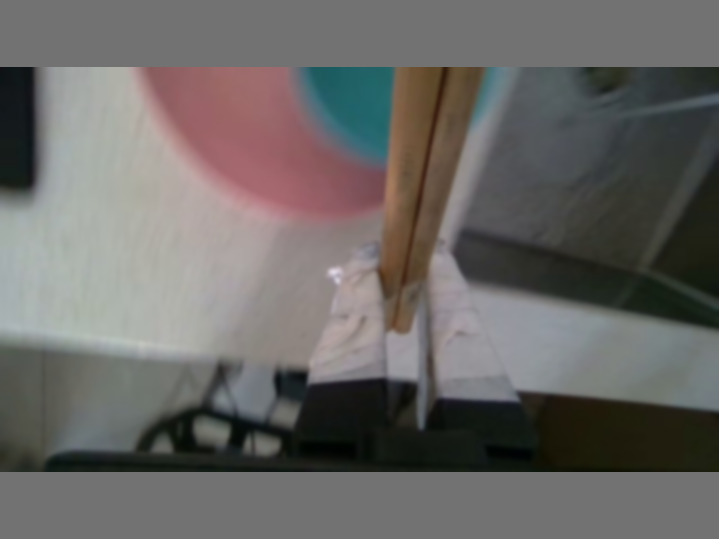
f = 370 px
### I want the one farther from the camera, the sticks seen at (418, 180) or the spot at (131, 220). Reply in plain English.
The spot at (131, 220) sits farther back.

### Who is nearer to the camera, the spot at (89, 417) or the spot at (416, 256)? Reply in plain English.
It looks like the spot at (416, 256) is nearer.

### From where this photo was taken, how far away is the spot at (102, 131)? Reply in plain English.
Roughly 22.6 centimeters.

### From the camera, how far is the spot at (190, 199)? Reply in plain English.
24.8 centimeters, roughly.

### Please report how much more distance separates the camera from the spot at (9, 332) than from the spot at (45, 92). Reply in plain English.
I'd say 3.8 centimeters.

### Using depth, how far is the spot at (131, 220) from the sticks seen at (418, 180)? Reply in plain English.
Roughly 23.3 centimeters.

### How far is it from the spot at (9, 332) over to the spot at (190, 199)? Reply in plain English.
Somewhere around 15.9 centimeters.

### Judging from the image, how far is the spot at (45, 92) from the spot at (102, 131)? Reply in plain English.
Somewhere around 3.3 centimeters.

